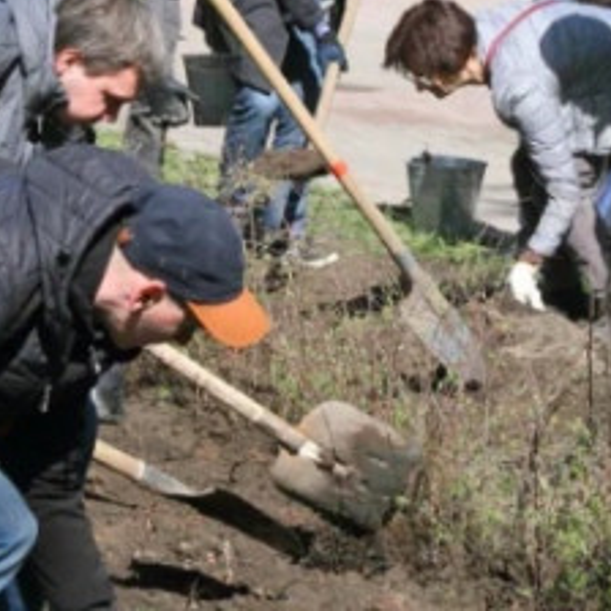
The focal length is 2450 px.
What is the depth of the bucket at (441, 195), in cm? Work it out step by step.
Opposite edges: (446, 154), (446, 238)
True size ≈ 30.5 cm
Size in the image = 238 - 154 = 84 px
Distance from the camera = focal length · true size / size in the image = 2450 · 30.5 / 84 = 889.6 cm
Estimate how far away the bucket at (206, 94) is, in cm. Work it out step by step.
Opposite edges: (205, 53), (216, 127)
True size ≈ 26.9 cm
Size in the image = √((216 - 205)² + (127 - 53)²) = 75 px
Distance from the camera = focal length · true size / size in the image = 2450 · 26.9 / 75 = 878.7 cm
